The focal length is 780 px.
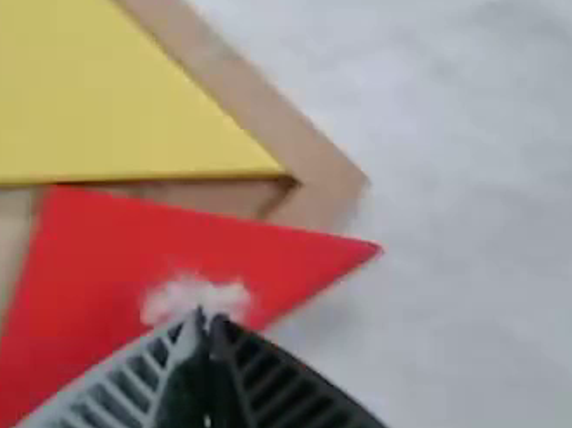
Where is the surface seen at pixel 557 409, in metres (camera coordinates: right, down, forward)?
(0.055, 0.040, 0.161)

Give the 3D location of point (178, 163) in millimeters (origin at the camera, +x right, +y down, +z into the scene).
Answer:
(-23, -11, 167)

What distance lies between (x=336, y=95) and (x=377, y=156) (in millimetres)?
16

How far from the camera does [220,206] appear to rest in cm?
17.0

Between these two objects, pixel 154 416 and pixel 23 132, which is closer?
pixel 154 416

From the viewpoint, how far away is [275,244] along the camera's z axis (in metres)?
0.160

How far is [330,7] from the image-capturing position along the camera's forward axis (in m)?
0.173

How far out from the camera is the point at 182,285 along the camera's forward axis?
6.36 inches

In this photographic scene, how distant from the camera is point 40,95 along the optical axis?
0.562 feet

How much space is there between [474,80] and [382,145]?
24 millimetres

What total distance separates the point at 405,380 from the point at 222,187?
5.6cm

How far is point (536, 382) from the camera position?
0.162 meters

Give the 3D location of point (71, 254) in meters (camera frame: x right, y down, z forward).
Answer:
(-0.046, 0.009, 0.165)

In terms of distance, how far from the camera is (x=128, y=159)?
0.168m

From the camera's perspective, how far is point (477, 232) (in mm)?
165

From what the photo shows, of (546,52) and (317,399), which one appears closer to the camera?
(317,399)

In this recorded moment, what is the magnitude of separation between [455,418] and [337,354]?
0.088 feet

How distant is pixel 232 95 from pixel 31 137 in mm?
45

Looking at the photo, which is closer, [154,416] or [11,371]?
[154,416]

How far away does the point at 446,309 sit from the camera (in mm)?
164

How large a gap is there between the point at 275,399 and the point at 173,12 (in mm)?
99
